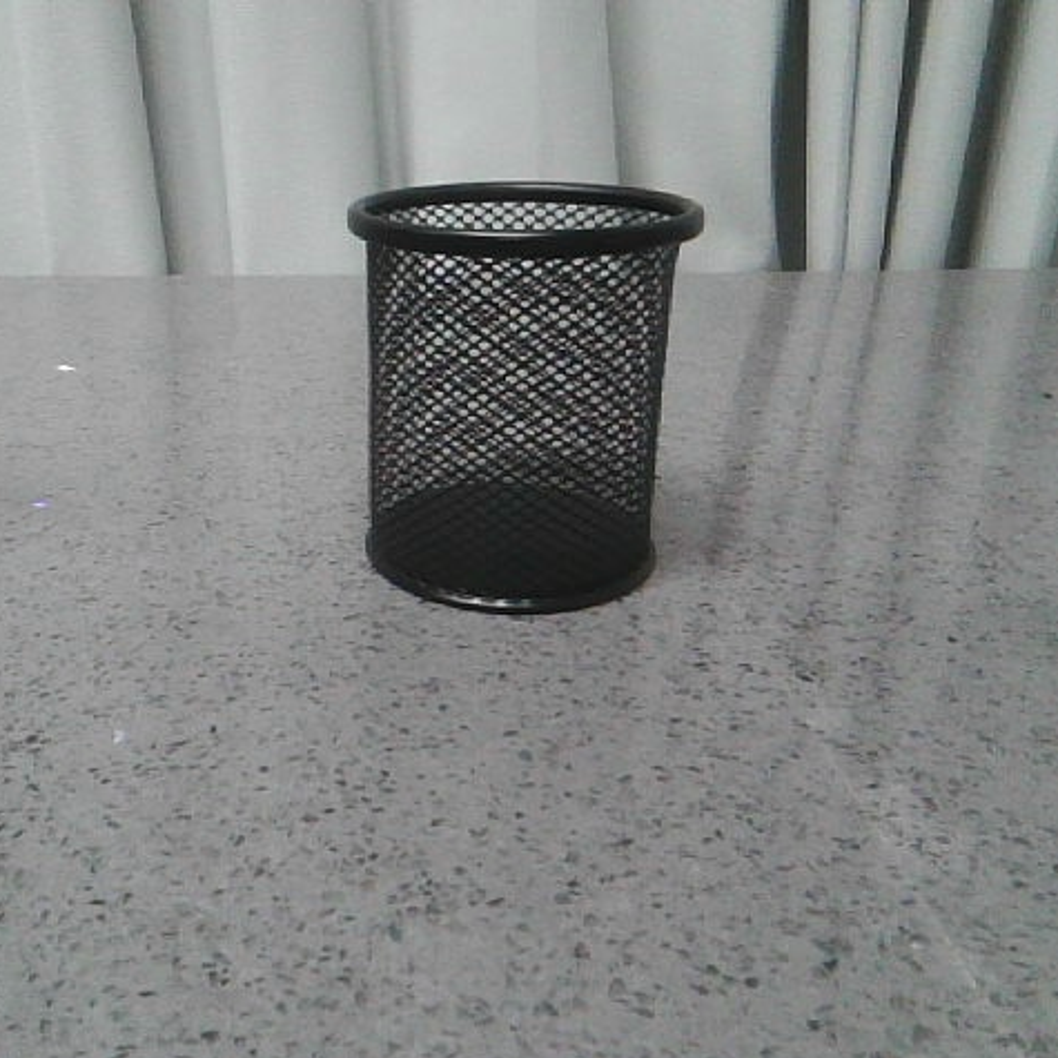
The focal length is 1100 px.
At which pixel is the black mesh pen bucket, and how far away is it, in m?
(520, 415), 0.259 m
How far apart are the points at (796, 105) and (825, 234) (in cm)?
13.6
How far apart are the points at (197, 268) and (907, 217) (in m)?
0.451
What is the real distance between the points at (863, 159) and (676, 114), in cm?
11.4
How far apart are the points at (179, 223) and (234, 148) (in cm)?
8.0
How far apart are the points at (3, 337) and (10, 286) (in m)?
0.036
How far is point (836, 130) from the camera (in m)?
0.652
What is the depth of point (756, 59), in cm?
65.4
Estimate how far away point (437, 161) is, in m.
0.656
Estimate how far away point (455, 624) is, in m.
0.280
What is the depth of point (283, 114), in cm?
63.3
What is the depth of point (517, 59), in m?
0.620
